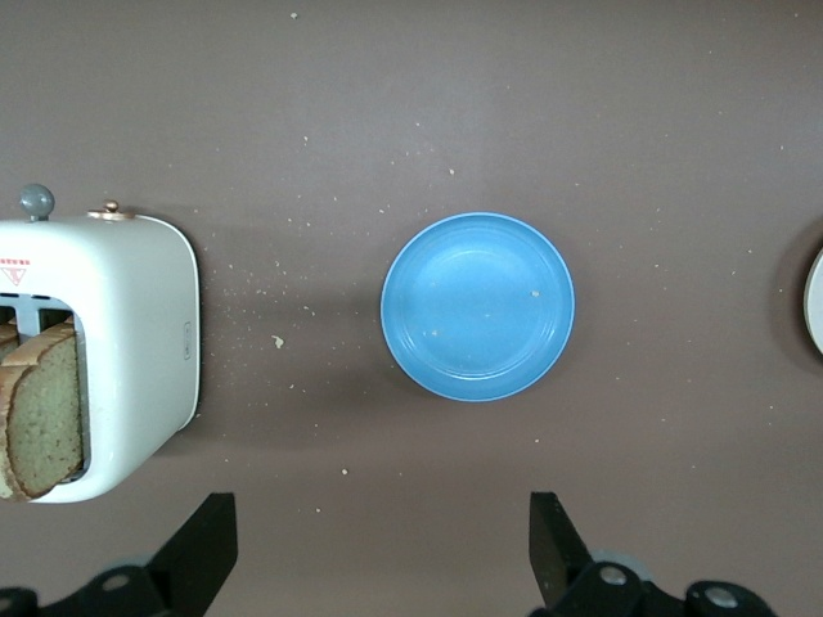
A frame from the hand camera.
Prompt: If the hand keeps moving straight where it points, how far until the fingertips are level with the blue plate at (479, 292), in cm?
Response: The blue plate at (479, 292) is 36.6 cm ahead.

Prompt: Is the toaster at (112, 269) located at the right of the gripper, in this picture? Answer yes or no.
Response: no

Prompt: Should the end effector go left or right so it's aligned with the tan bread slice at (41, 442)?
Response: That's left.

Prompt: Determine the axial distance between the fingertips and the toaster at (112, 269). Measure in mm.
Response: Estimated 210 mm.

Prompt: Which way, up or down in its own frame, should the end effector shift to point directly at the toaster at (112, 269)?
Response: Go up.

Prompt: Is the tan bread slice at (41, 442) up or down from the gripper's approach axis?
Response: You'd move down.

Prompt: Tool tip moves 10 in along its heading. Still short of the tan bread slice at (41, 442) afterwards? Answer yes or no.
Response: no

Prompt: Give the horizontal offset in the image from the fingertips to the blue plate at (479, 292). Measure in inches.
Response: 3.0 in right, roughly.

